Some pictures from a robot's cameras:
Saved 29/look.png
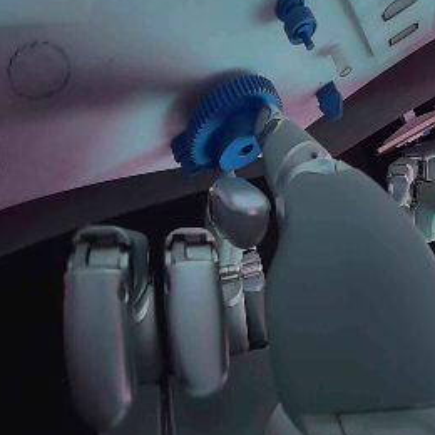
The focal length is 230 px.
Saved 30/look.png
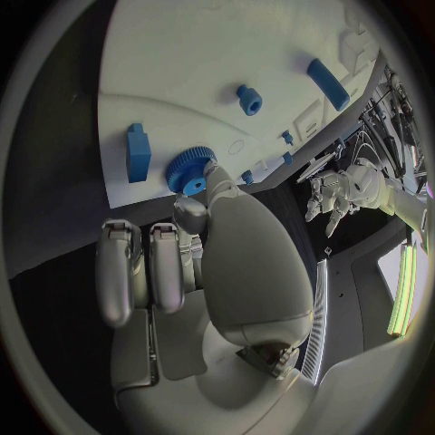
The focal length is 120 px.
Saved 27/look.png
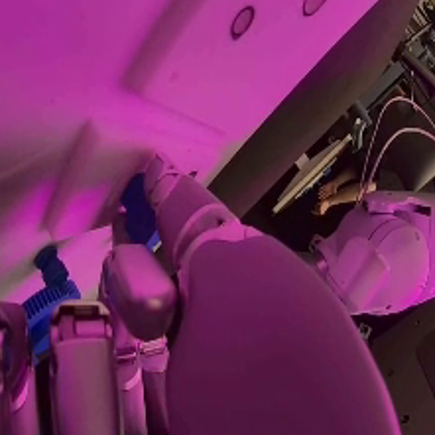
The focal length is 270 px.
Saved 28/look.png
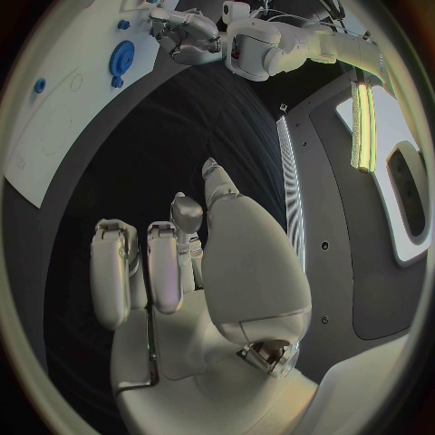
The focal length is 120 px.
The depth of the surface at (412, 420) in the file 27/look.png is one hundred forty-five centimetres.
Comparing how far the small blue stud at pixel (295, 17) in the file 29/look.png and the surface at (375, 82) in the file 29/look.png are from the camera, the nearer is the small blue stud at pixel (295, 17) in the file 29/look.png.
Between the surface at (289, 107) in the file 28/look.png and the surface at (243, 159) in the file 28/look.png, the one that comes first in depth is the surface at (243, 159) in the file 28/look.png.
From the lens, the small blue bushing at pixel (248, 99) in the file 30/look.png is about six centimetres away.
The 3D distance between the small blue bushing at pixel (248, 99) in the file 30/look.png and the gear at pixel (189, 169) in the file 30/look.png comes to eight centimetres.
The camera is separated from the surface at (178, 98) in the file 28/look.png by seventy-five centimetres.
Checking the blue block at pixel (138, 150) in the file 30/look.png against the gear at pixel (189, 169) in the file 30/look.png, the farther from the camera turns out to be the gear.
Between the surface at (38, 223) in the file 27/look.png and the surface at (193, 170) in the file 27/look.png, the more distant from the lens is the surface at (193, 170) in the file 27/look.png.
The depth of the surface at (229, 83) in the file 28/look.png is one hundred thirty-seven centimetres.
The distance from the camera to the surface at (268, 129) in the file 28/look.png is one hundred eighty-three centimetres.
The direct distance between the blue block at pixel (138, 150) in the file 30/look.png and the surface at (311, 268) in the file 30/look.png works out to two hundred fifty-eight centimetres.
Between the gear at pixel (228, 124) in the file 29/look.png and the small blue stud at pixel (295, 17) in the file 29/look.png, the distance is six centimetres.
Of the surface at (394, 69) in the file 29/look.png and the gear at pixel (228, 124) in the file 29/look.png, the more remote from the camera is the surface at (394, 69) in the file 29/look.png.
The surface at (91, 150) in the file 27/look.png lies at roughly nine centimetres from the camera.
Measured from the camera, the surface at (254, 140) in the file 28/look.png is one hundred thirty-four centimetres away.
